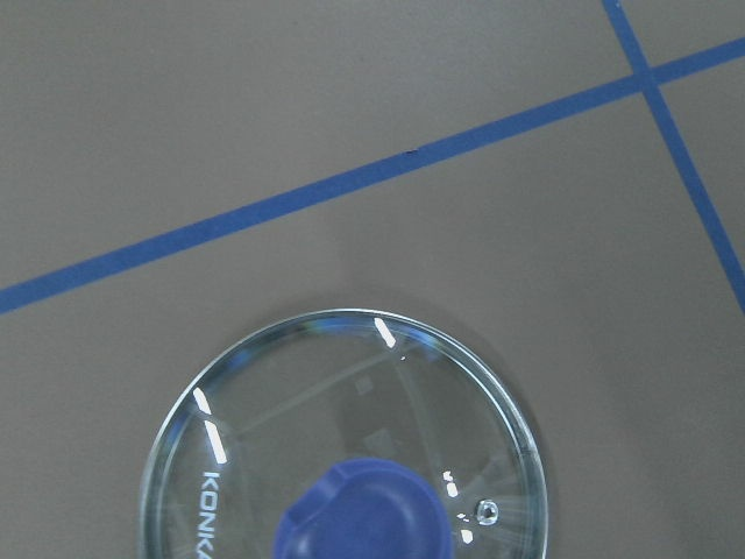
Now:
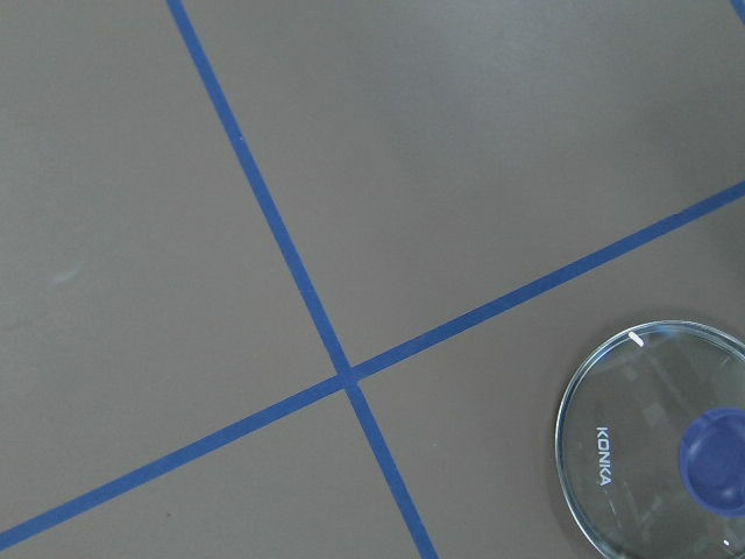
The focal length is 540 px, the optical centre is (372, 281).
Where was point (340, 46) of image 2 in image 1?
out of view
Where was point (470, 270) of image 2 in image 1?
[68, 209]
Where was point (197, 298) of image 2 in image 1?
out of view
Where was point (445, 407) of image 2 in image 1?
out of view
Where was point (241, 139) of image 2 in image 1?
out of view
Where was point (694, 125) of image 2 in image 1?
[458, 25]
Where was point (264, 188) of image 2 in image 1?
out of view
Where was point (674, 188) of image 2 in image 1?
[413, 113]
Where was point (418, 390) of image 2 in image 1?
out of view
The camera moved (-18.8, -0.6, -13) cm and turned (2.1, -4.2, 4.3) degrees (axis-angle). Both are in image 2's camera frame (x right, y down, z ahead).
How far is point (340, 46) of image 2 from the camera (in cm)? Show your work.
Same point in image 1: out of view, so can't triangulate
Depth by eye ≈ 40.3 cm
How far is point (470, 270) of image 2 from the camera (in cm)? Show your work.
Same point in image 1: (68, 209)
Lens distortion: small
With the camera's turn undone = (68, 209) rotated by (-2.1, 4.2, -4.3) degrees = (115, 252)
Shift in x = 115 - 470 = -355 px
Pixels from centre = 115 - 372 = -257 px
Depth = (focal length · move right - pixels from centre · move ahead) / shift = (540 · (-18.8) - (-257) · (-13)) / (-355) = (-10152 - 3341) / (-355) = -13493 / (-355) = 38.0 cm
